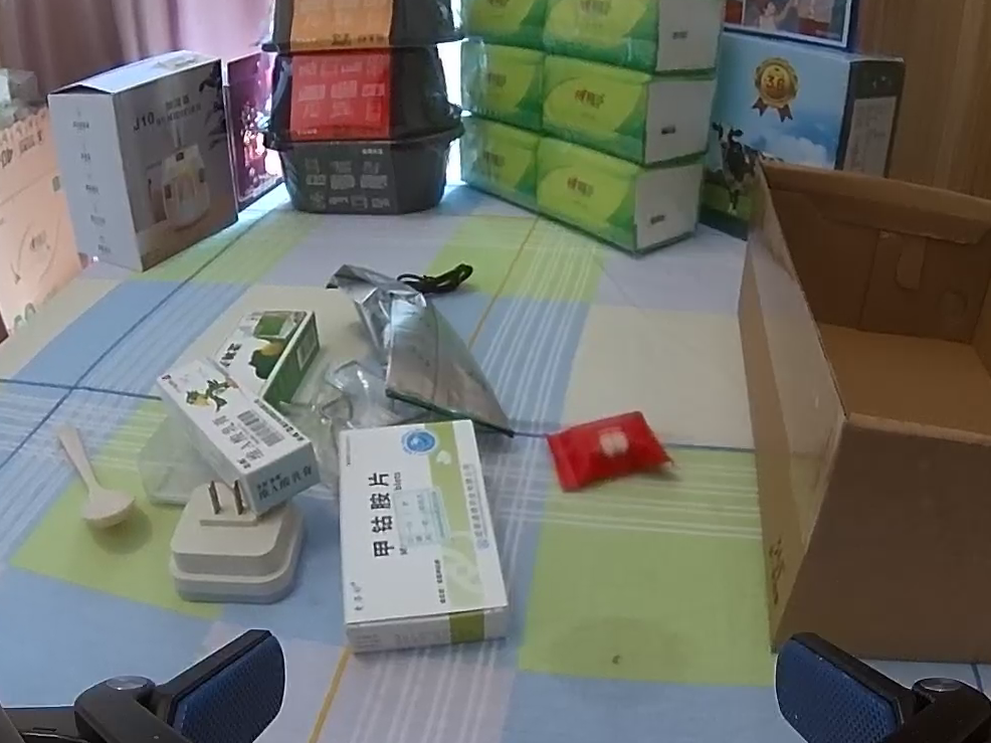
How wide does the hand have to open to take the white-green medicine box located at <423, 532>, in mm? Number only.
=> 72
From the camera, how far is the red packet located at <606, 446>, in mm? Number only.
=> 422
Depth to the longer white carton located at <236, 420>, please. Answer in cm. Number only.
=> 36.9
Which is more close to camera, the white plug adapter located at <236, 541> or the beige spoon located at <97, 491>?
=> white plug adapter
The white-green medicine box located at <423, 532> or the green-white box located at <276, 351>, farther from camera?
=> green-white box
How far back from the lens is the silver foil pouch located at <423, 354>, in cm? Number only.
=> 43.6
